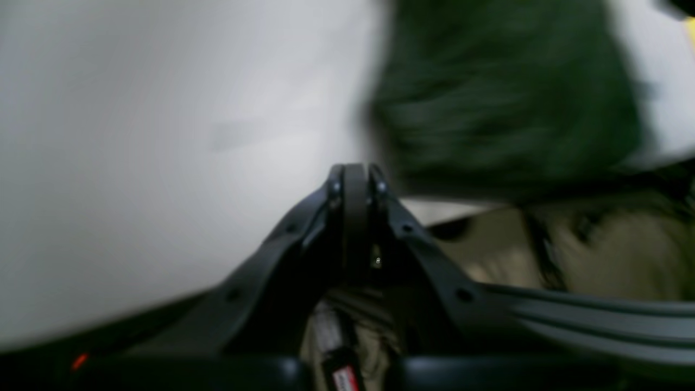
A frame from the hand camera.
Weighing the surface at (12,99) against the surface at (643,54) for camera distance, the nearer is the surface at (12,99).
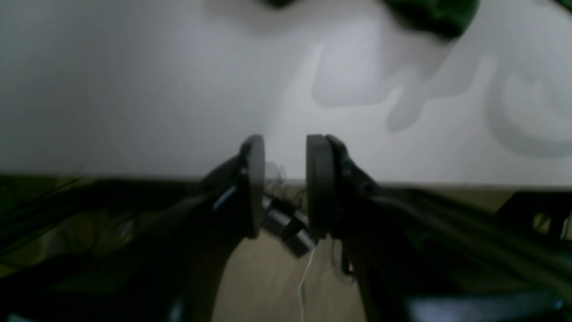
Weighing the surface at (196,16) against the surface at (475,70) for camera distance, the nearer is the surface at (196,16).
